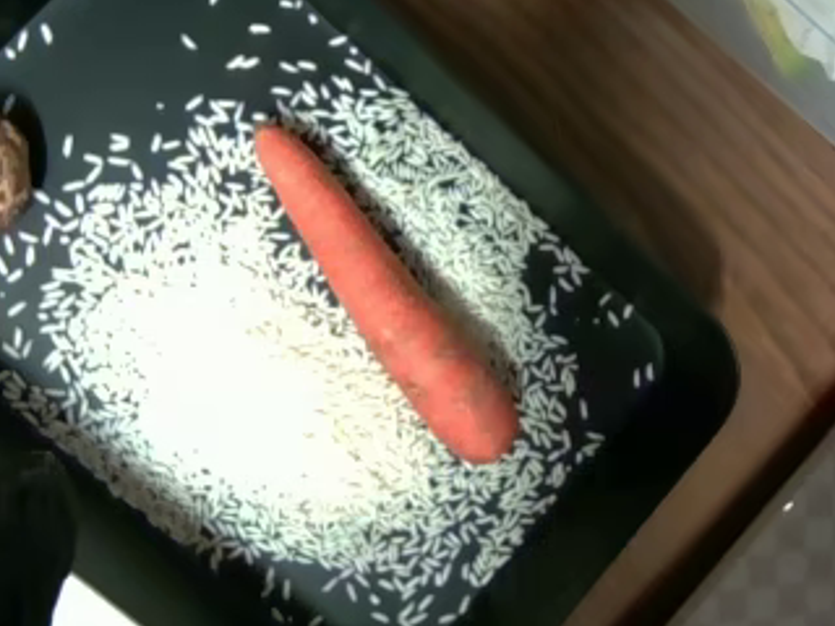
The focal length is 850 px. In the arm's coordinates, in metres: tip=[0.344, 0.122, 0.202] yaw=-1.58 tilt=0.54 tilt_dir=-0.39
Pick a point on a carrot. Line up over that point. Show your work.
Carrot: pixel (431, 361)
Spot straight below the gripper: (347, 317)
Offset right in the picture ≈ 0.026 m
Offset up in the picture ≈ -0.013 m
Picture right, in the arm's axes = (cos(yaw), sin(yaw)) = (cos(-1.58), sin(-1.58)) = (-0.009, -1.000)
Picture up, in the arm's axes = (-sin(yaw), cos(yaw)) = (1.000, -0.009)
Move = offset right * picture right + offset up * picture up = 0.026 * (-0.009, -1.000) + (-0.013) * (1.000, -0.009) = (-0.013, -0.026) m
Goal = tip + move = (0.344, 0.122) + (-0.013, -0.026) = (0.331, 0.096) m
Length of the move = sqrt((-0.013)^2 + (-0.026)^2) = 0.029 m
Lined up to begin with (within 0.02 m)? 0.029 >= 0.02, so no
